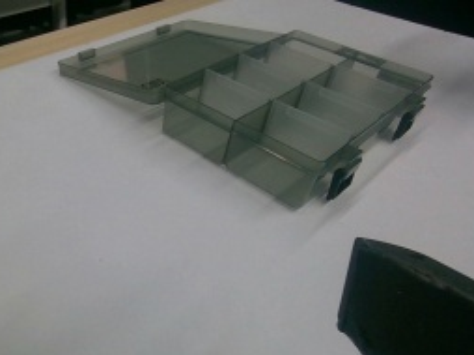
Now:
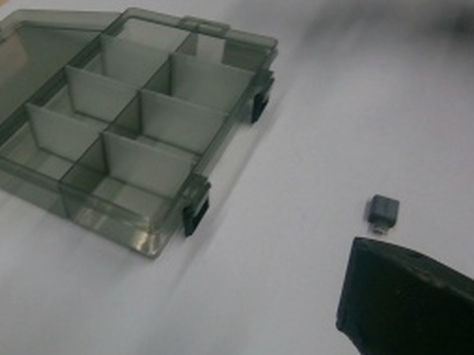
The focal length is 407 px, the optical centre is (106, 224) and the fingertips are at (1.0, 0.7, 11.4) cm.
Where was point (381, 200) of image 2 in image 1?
out of view
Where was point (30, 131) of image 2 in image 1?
[198, 95]
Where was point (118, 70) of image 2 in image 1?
[281, 68]
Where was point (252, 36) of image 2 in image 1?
[408, 70]
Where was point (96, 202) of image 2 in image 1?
[268, 141]
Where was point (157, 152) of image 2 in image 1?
[322, 122]
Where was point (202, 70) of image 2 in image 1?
[360, 82]
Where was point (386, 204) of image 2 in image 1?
out of view
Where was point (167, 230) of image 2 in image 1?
[313, 188]
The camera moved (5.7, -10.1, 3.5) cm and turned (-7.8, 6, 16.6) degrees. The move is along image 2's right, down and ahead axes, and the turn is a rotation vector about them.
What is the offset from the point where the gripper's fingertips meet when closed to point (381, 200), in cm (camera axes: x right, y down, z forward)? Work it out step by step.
Same point in image 1: out of view, so can't triangulate
Depth by eye ≈ 25.2 cm
Right of the camera ≈ 17.2 cm
Down from the camera ≈ -1.5 cm
Offset = (right, down, depth) − fingertips = (17.2, -1.5, 25.2) − (1.0, 0.7, 11.4) = (16.2, -2.2, 13.8) cm
If I closed now, would that point be between the fingertips? no
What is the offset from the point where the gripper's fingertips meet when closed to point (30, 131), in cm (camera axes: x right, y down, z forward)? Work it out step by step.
Same point in image 1: (198, 95)
Lens distortion: small
Without the rotation = (198, 95) rotated by (7.8, -6, -16.6) degrees = (108, 18)
Disparity in y = 18 − 131 = -113 px
Pixels from centre = 18 − 224 = -206 px
Depth = (focal length × move down − pixels from centre × move ahead) ÷ disparity = (407 × (-10.1) − (-206) × 3.5) ÷ (-113) = (-4110.7 − (-721)) ÷ (-113) = -3389.7 ÷ (-113) = 30.0 cm
Right of the camera = (x − centre x) × depth ÷ focal length = (30 − 106) × 30.0 ÷ 407 = -5.6 cm
Down from the camera = (y − centre y) × depth ÷ focal length = (131 − 224) × 30.0 ÷ 407 = -6.9 cm
Offset = (right, down, depth) − fingertips = (-5.6, -6.9, 30.0) − (1.0, 0.7, 11.4) = (-6.6, -7.6, 18.6) cm
If I closed now, would that point be between the fingertips? no
